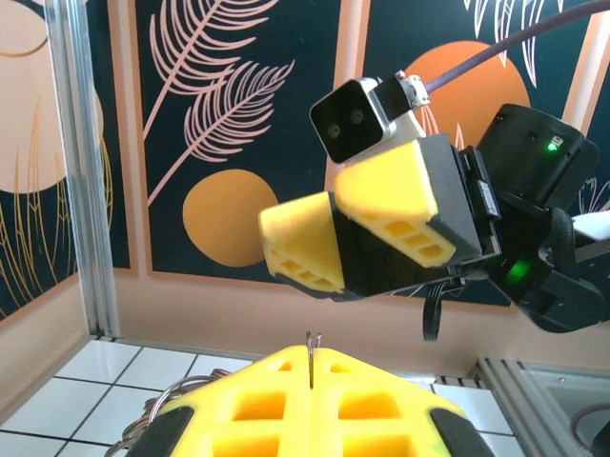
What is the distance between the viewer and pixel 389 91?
0.724 ft

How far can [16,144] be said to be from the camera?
0.517m

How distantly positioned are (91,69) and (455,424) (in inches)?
27.89

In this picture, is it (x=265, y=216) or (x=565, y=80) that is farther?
(x=565, y=80)

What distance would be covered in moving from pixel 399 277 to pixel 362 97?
0.350 feet

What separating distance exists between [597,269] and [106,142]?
2.231ft

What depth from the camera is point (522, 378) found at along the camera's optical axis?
65.4 centimetres

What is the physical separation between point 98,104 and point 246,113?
24.7cm

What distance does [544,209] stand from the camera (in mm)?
246

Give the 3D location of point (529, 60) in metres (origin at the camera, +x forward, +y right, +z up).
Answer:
(0.548, 0.332, 0.250)

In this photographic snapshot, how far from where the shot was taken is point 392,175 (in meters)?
0.145

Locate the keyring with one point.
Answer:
(157, 411)

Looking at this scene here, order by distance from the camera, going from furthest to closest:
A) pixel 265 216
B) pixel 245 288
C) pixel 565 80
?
pixel 245 288 > pixel 565 80 > pixel 265 216

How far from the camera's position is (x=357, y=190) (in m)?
0.144

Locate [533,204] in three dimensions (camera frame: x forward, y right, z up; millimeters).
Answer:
(242, 149, 17)

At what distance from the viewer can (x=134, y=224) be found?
68.2cm

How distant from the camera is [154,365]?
622 mm

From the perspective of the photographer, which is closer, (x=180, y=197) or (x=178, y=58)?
(x=178, y=58)
